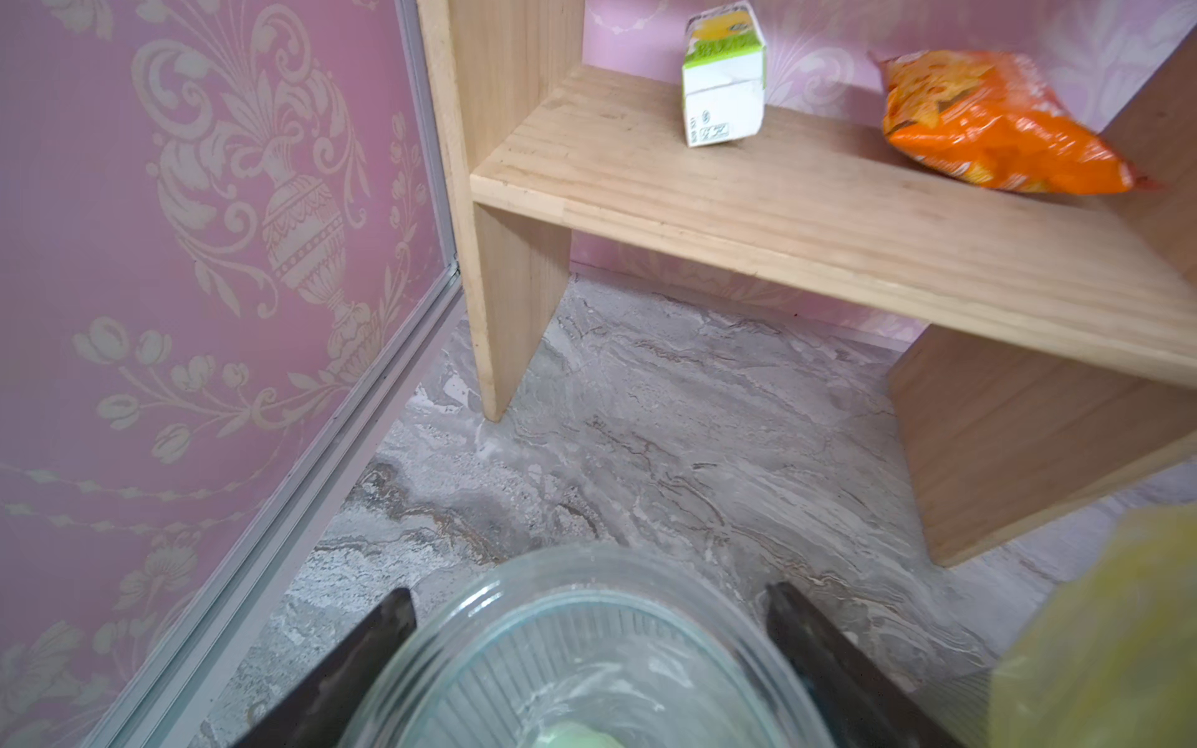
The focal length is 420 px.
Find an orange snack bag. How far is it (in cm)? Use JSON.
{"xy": [979, 120], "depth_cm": 23.7}
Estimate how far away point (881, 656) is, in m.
0.290
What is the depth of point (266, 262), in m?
0.307
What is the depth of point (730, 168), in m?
0.250
